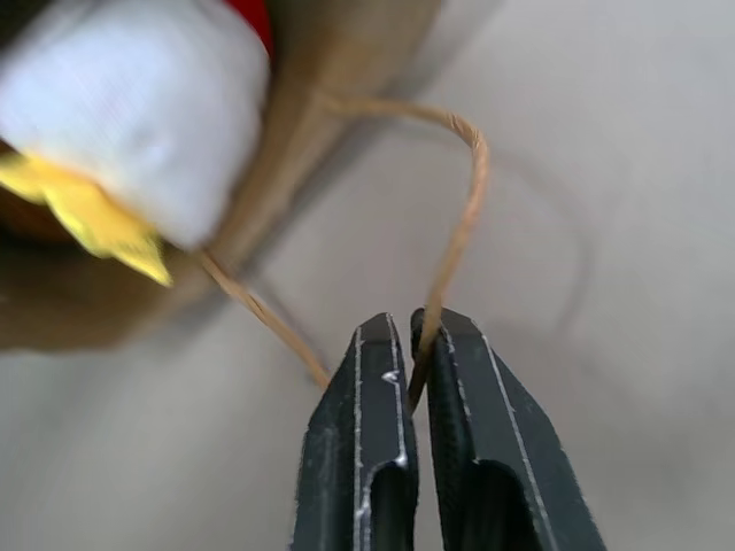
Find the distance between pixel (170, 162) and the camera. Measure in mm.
136 mm
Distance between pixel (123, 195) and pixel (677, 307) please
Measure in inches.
5.9 in
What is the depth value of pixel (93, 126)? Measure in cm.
12.7 cm
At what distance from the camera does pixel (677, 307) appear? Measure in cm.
10.2 cm
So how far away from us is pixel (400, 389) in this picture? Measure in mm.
67 mm
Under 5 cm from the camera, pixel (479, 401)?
No
